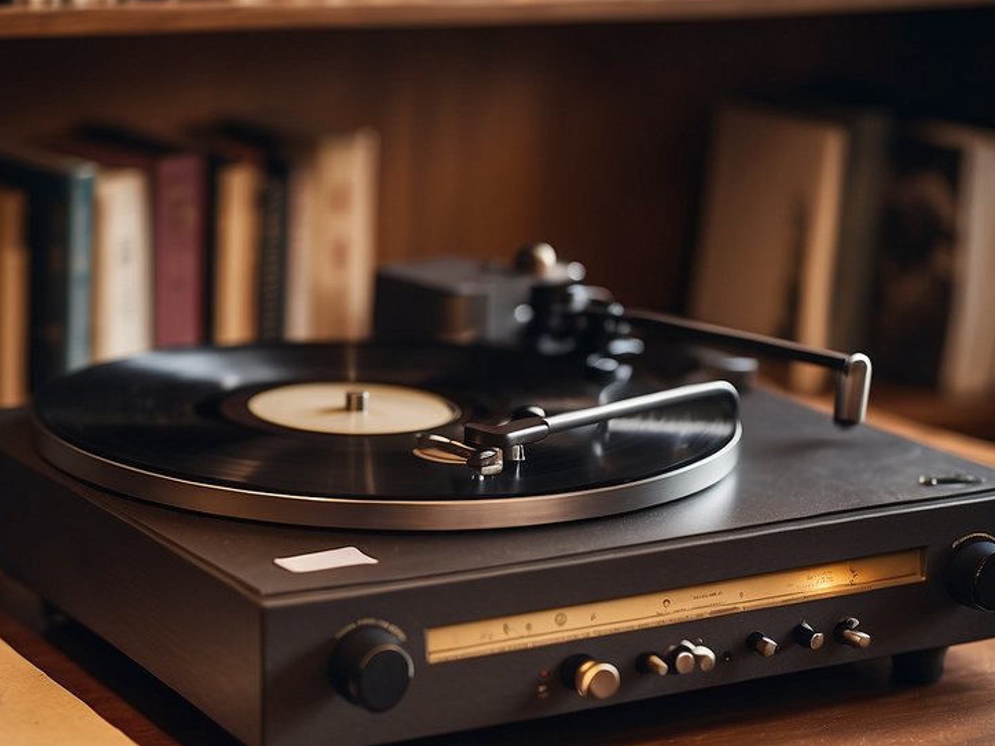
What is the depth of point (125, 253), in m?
1.609
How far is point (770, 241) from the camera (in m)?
1.952
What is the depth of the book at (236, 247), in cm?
166.7
